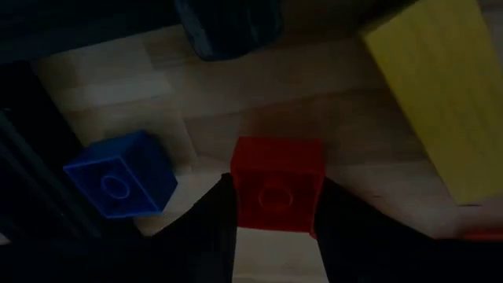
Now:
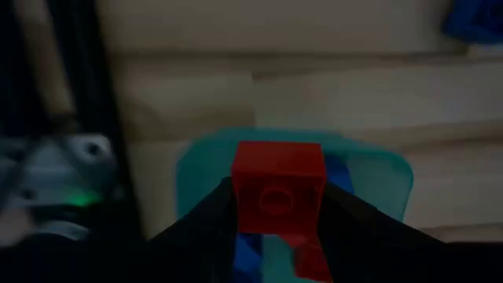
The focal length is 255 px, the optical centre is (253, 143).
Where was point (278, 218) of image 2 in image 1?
moved
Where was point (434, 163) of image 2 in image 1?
out of view
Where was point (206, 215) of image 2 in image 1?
on the gripper
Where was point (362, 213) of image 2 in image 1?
on the gripper
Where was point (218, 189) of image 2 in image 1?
on the gripper
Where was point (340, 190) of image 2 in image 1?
on the gripper
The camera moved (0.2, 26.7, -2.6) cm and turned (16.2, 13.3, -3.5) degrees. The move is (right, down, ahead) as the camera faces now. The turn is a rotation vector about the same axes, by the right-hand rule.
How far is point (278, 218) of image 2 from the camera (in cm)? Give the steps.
Match in image 1: it moved, so can't triangulate
Depth ≈ 9.2 cm
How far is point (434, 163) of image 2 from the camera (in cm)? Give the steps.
Match in image 1: out of view, so can't triangulate
Depth ≈ 20.6 cm
